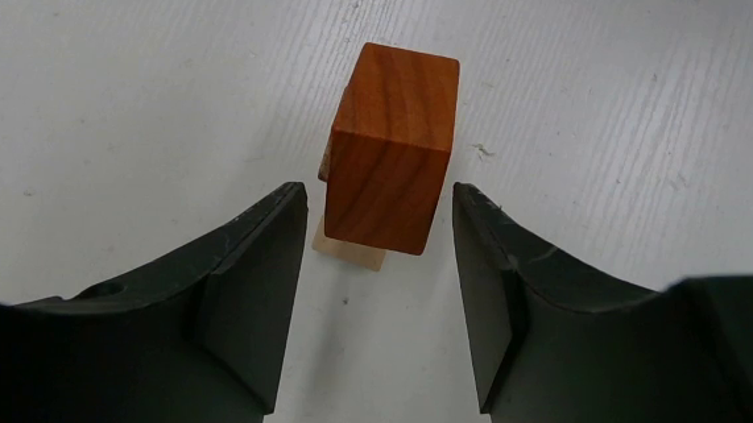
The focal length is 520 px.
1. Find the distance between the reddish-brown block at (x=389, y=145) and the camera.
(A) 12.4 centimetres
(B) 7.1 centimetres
A
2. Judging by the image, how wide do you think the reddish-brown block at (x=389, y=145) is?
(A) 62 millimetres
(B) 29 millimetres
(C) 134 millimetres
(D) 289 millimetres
B
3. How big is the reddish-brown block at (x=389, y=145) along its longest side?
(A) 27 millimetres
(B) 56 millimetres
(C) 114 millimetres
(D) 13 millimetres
B
